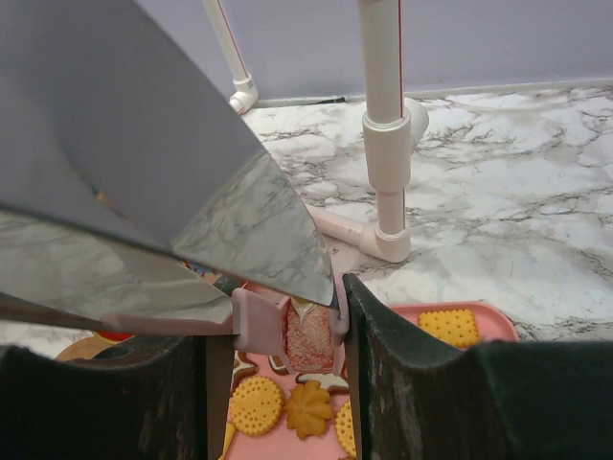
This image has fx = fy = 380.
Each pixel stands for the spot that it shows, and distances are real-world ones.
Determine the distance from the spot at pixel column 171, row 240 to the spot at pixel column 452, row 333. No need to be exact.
30 cm.
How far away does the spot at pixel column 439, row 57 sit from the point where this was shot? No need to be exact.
54 cm.
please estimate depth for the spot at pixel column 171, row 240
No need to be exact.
8 cm.
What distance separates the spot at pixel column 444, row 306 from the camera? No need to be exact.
34 cm.
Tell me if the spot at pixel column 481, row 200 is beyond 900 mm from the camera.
No.
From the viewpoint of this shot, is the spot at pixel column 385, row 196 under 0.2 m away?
No.
